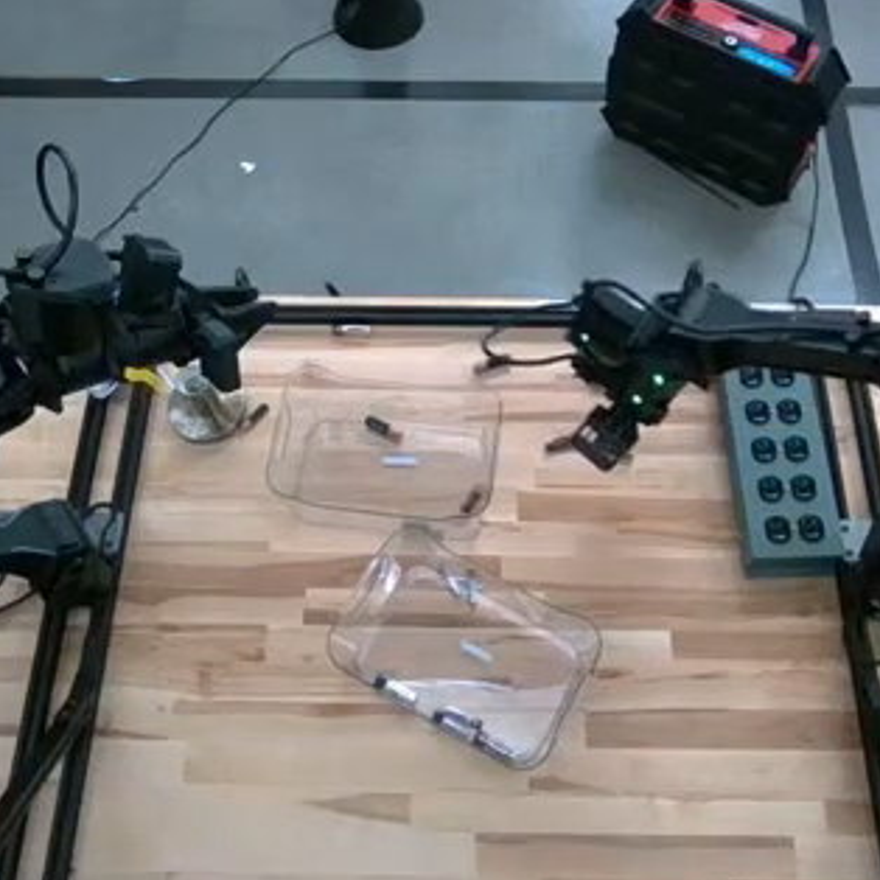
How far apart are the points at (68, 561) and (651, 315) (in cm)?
63.6
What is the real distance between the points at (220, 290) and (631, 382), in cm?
41.8
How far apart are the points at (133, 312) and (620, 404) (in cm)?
50.2
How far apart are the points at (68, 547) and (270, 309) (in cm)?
32.9
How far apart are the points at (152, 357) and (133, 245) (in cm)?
9.4
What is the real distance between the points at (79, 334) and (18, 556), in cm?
30.7
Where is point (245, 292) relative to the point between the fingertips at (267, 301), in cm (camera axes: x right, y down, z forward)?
-2.1, -0.8, -0.1
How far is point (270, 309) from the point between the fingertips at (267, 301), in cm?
2.4
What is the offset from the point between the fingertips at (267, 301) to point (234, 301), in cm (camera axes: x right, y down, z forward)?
-3.1, 0.0, -0.2
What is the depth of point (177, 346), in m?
0.775
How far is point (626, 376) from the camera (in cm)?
92.2
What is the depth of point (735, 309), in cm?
78.8
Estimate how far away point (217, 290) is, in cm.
83.2
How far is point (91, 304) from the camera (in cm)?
67.6
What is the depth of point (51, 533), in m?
0.902
